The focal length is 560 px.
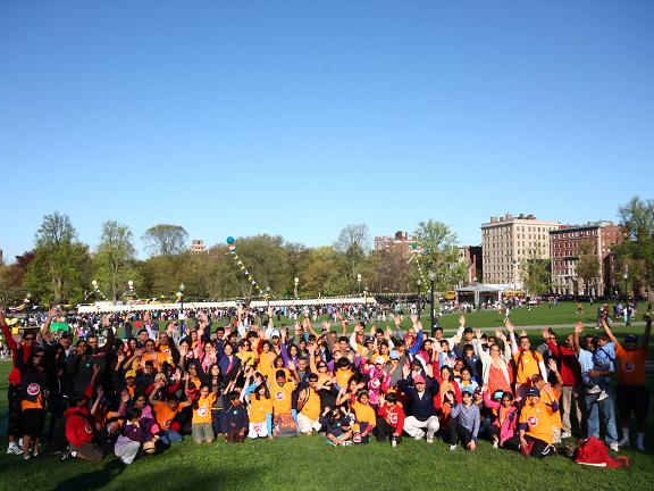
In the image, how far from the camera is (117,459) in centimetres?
905

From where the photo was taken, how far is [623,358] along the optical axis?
30.3 feet

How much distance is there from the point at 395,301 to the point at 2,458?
226 ft

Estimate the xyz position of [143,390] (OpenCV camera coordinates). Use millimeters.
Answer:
(-3357, 2653, 10277)

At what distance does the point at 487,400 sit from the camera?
9858 mm

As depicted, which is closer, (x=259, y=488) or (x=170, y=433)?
(x=259, y=488)

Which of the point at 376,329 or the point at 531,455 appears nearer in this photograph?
the point at 531,455

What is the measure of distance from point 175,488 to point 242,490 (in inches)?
36.7

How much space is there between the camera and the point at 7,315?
63.1 meters

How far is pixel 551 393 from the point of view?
905 cm

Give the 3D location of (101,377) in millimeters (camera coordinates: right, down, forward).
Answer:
(-4152, 2439, 10333)

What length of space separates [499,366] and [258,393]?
4.39 metres

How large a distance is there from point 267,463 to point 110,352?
3.89 meters

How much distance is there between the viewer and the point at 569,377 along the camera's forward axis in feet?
32.8

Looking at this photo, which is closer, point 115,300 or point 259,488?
point 259,488

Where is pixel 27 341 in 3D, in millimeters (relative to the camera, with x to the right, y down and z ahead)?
(-5021, 1613, 9405)

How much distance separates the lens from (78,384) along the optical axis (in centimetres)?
1008

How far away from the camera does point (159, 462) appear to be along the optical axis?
896cm

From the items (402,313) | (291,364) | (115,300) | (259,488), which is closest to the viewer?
(259,488)

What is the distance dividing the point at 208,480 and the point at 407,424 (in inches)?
147

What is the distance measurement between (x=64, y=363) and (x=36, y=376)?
1298mm

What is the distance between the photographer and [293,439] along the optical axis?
1025 cm

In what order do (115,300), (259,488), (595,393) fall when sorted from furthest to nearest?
(115,300) → (595,393) → (259,488)
